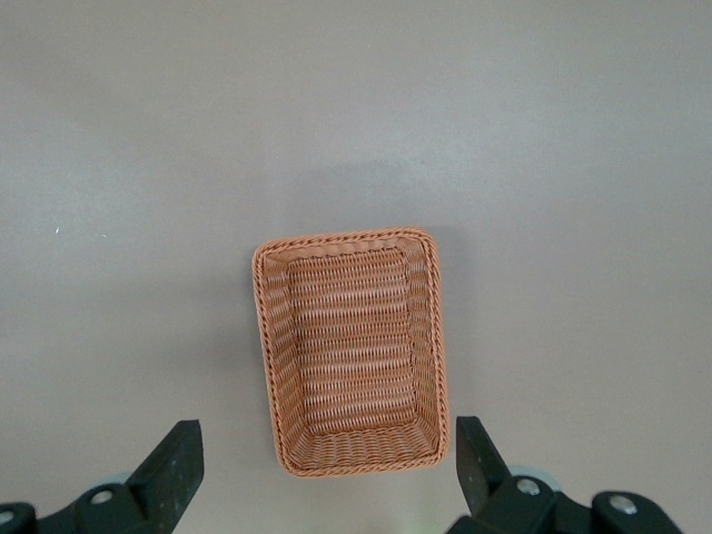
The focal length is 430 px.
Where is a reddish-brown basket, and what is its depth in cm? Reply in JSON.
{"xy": [347, 300], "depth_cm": 62.7}
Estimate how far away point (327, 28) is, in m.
0.577
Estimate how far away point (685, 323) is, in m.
0.627
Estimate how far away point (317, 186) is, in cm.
60.8
